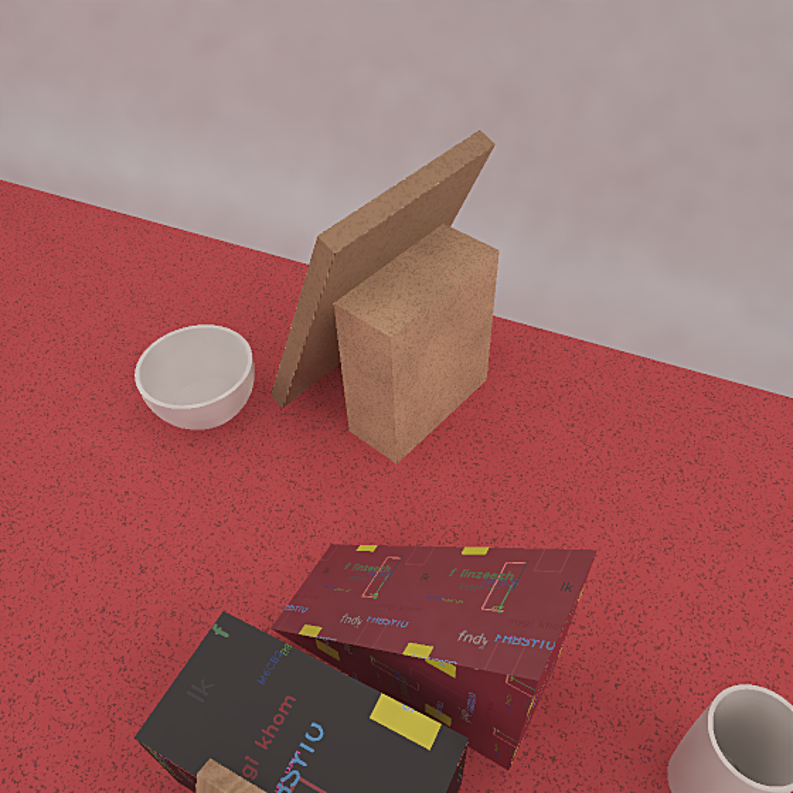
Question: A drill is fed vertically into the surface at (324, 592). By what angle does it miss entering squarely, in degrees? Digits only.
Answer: 40

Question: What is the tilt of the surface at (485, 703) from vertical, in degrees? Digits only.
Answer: 0

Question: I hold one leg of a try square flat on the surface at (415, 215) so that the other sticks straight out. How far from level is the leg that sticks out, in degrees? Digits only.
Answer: 23

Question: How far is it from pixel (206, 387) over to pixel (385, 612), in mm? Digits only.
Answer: 267

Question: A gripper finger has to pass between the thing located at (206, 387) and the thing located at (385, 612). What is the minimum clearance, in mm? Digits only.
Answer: 125

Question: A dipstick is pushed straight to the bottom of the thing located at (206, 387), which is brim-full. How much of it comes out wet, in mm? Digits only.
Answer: 41

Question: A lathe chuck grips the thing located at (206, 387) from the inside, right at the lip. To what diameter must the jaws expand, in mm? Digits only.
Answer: 79

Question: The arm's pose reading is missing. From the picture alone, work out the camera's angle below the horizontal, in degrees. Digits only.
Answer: 49

